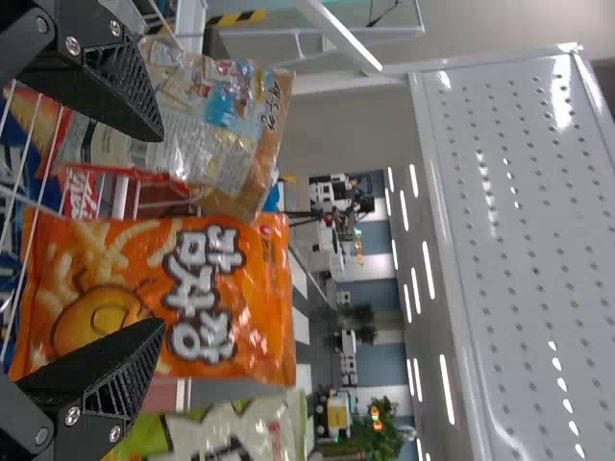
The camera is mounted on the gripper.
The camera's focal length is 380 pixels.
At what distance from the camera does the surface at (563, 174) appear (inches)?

14.4 in

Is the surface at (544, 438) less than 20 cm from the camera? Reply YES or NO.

NO

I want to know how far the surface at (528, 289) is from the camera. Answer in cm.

33.5 cm

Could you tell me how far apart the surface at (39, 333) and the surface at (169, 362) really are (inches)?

3.8 in

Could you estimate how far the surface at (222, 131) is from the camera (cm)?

34.8 cm

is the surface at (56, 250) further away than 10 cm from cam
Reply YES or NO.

YES

